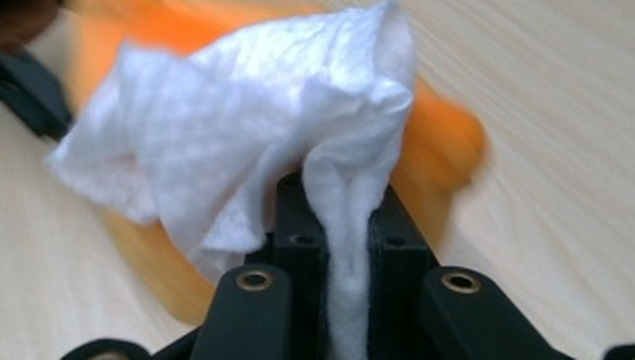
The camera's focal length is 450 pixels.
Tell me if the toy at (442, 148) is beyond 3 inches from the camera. yes
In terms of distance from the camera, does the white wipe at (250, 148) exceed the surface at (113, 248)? no
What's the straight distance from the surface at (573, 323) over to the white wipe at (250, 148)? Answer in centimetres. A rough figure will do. The distance is about 17 centimetres.
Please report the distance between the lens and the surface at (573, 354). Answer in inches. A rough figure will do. 7 inches, roughly.
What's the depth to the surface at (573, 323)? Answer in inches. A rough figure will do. Maybe 8 inches.
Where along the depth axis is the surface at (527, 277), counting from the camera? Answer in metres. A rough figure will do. Roughly 0.21 metres from the viewpoint.
